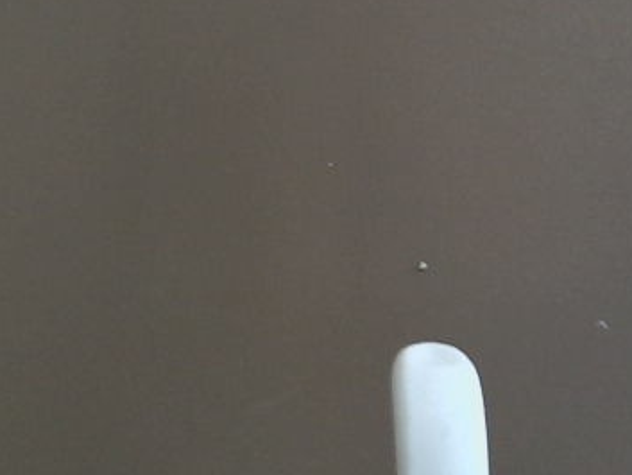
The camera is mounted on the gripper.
(1) Give me the range from the camera to the surface at (113,350).
A) 45.2 cm
B) 24.4 cm
Solution: B
(2) what depth is the surface at (233,88) at
A) 18.1 cm
B) 26.6 cm
Solution: B
(3) What's the distance from my viewpoint to the surface at (239,99)?
A) 26.5 cm
B) 40.7 cm
C) 17.2 cm
D) 11.2 cm
Solution: A
(4) please estimate depth for the surface at (249,443)
A) 22.7 cm
B) 41.2 cm
Solution: A
(5) Is the surface at (627,149) nearer than 41 cm to the camera or not?
A) No
B) Yes
Solution: B
(6) What depth does the camera see the surface at (165,343) at?
A) 24.2 cm
B) 8.4 cm
C) 14.2 cm
D) 41.1 cm
Solution: A
(7) I'm wondering how far the surface at (165,343) is from the surface at (468,285).
A) 5.5 cm
B) 8.9 cm
Solution: B
(8) Where along the depth axis is the surface at (468,285), counting from the camera?
A) 23.1 cm
B) 11.2 cm
Solution: A
